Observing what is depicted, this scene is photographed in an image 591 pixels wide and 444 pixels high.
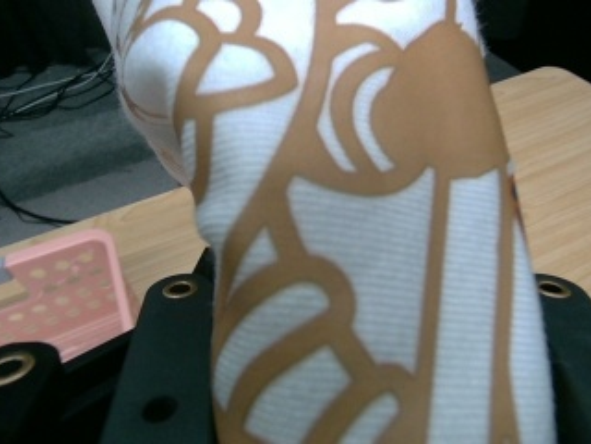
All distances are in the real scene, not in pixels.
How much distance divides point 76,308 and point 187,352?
27.5cm

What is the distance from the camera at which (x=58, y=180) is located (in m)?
1.39

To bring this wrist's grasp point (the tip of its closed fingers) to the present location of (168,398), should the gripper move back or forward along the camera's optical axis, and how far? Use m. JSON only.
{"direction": "back", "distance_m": 0.055}

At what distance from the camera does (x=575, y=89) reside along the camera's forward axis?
0.49 meters

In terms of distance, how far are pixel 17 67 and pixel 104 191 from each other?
3.411ft

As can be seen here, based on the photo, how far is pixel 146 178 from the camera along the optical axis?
1371mm

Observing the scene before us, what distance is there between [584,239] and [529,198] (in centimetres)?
5.9

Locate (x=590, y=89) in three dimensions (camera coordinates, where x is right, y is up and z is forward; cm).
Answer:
(36.8, 16.5, 48.5)

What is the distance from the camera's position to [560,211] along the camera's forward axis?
14.31 inches

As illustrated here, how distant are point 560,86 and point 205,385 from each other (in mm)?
588

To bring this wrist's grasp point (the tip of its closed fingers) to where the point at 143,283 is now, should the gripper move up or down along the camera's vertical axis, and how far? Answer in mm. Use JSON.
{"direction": "down", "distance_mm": 44}

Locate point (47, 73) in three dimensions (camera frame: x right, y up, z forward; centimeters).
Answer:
(-113.7, 68.1, 186.0)

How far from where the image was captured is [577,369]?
0.191 feet

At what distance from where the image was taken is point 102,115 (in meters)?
1.61

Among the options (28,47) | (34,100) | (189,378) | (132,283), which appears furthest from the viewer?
(28,47)

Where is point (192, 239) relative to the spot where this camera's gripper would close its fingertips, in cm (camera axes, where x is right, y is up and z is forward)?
(-10.6, -0.8, 25.2)

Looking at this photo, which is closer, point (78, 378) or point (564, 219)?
point (78, 378)

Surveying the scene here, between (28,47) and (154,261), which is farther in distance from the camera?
(28,47)

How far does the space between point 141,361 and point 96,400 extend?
0.64 inches

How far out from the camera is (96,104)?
65.60 inches

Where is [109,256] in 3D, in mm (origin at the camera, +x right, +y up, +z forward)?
(-117, -22, 256)

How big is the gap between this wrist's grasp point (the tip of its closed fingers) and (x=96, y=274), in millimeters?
230

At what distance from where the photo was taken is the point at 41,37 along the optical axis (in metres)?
1.83

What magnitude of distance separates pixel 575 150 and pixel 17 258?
510mm

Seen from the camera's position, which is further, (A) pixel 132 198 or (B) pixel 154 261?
(A) pixel 132 198

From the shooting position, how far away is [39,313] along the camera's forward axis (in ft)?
0.96

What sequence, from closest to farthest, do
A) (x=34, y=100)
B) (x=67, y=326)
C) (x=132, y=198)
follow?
(x=67, y=326), (x=132, y=198), (x=34, y=100)
